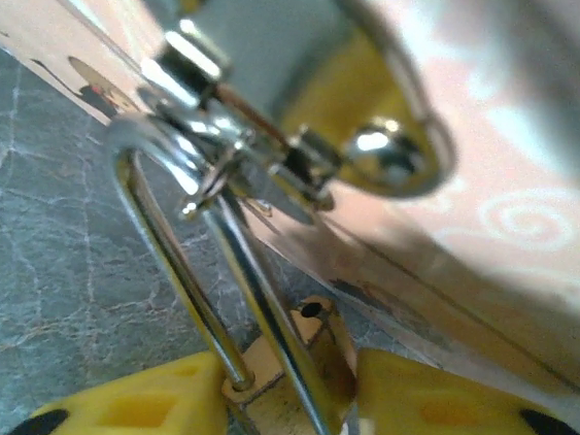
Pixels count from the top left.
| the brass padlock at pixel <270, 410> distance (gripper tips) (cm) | 1.5 |
